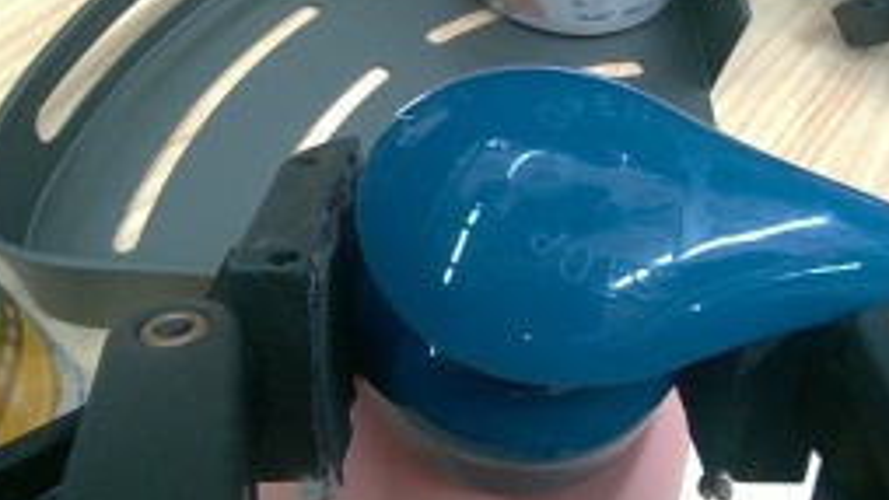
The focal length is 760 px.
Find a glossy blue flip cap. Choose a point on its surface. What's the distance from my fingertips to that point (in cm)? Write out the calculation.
Where the fingertips would meet: pixel (499, 229), depth ≈ 11.4 cm
Glossy blue flip cap: pixel (596, 243), depth ≈ 7.6 cm
Forward = object depth − fingertip depth = 7.6 − 11.4 = -3.8 cm
Right of the fingertips ≈ 0.7 cm
Down from the fingertips ≈ -0.1 cm
Total distance = √(forward² + right² + down²) = √((-3.8)² + 0.7² + (-0.1)²) = 3.9 cm
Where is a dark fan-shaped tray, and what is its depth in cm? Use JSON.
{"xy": [292, 15], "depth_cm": 28.7}
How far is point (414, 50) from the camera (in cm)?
28.0
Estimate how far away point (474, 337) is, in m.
0.075
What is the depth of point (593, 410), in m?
0.084
